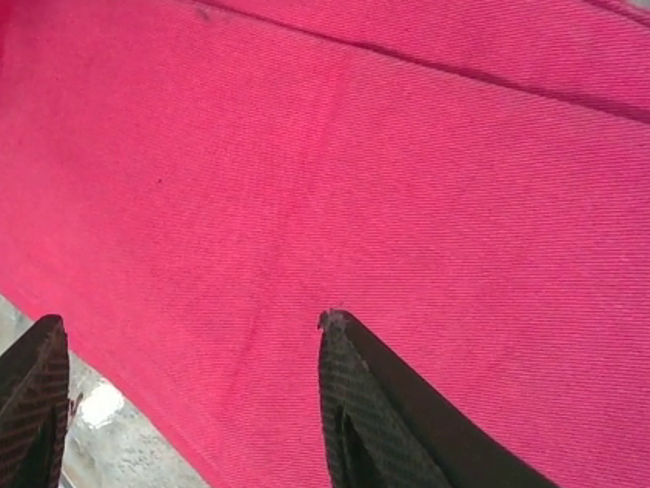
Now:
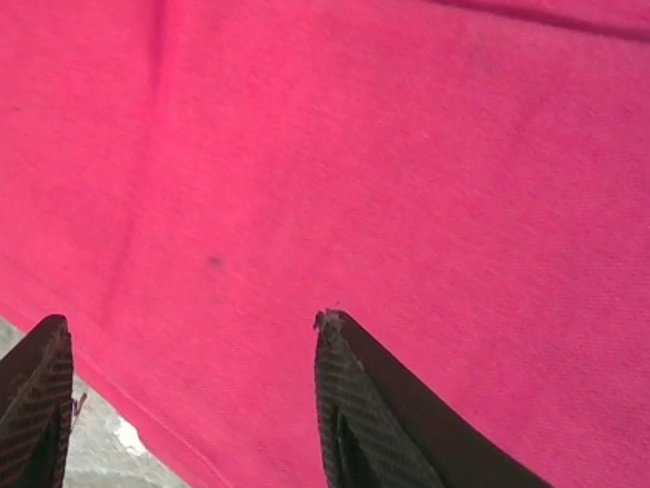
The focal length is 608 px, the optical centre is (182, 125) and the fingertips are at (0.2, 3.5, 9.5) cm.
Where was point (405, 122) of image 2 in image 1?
[602, 244]
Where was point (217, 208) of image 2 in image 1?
[362, 309]
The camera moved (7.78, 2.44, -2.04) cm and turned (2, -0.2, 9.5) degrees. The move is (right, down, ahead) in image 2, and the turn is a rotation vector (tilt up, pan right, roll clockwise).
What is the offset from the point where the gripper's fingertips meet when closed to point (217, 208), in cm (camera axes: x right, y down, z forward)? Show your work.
Match in image 1: (362, 309)
Lens distortion: small
With the camera's turn undone = (362, 309) rotated by (-2, 0.2, -9.5) degrees = (396, 300)
Disparity in x = 396 − 217 = 179 px
Pixels from centre = 396 − 182 = 214 px
Depth = (focal length × move right − pixels from centre × move ahead) ÷ disparity = (608 × 7.78 − 214 × (-2.04)) ÷ 179 = (4730.24 − (-436.56)) ÷ 179 = 5166.8 ÷ 179 = 28.9 cm
Right of the camera = (x − centre x) × depth ÷ focal length = (217 − 182) × 28.9 ÷ 608 = 1.7 cm
Down from the camera = (y − centre y) × depth ÷ focal length = (208 − 125) × 28.9 ÷ 608 = 3.9 cm
From the fingertips = (right, down, depth) − fingertips = (1.7, 3.9, 28.9) − (0.2, 3.5, 9.5) = (1.5, 0.4, 19.4) cm
Between the fingers? no
